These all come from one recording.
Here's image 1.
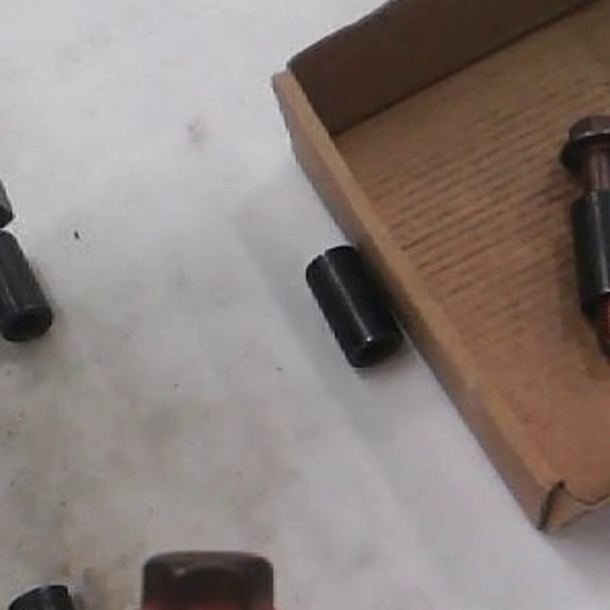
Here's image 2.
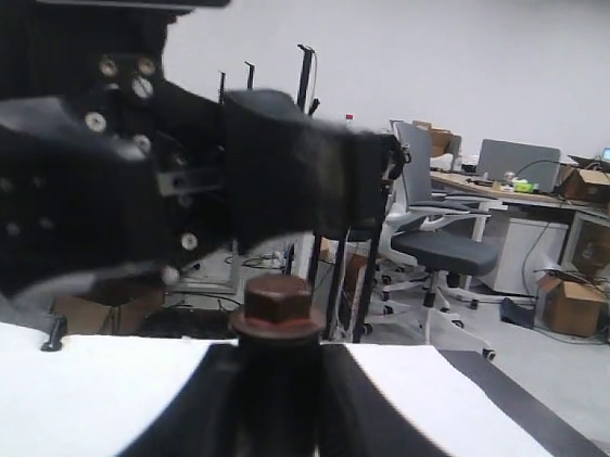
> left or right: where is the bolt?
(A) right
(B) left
B
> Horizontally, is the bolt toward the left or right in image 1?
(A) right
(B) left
B
